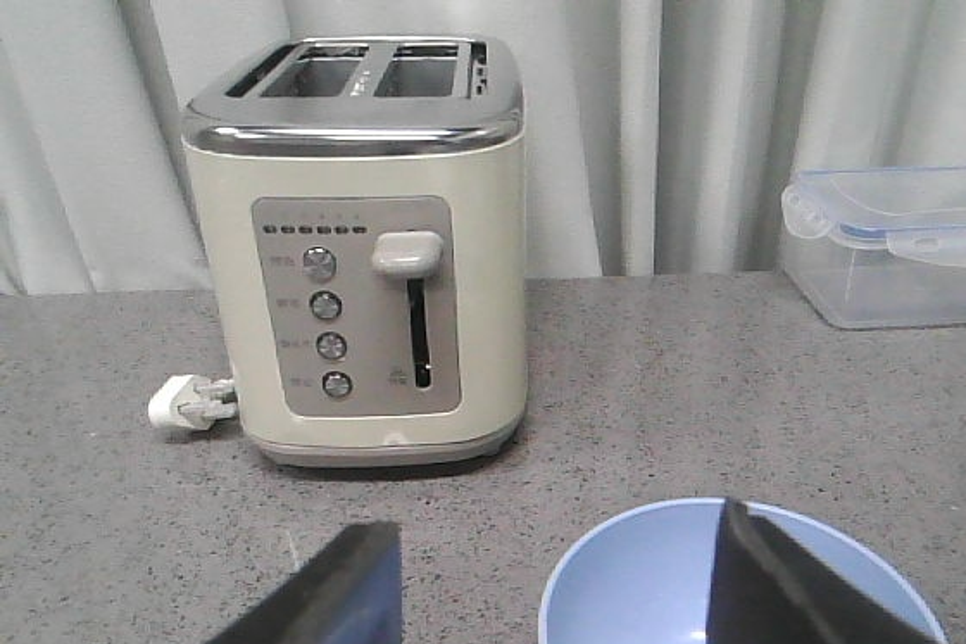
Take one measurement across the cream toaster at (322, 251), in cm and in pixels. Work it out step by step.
Real size ≈ 14.0 cm
Edge pixels: (207, 252), (522, 250)
Apparent size = √((522 − 207)² + (252 − 250)²) = 315 px
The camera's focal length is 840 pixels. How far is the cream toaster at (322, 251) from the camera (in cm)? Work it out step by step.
Depth = focal length × real size ÷ apparent size = 840 × 14.0 ÷ 315 = 37.3 cm
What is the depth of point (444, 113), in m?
0.367
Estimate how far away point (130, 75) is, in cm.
56.4
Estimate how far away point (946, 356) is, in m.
0.555
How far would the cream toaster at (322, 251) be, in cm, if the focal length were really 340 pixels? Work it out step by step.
Depth = focal length × real size ÷ apparent size = 340 × 14.0 ÷ 315 = 15.1 cm
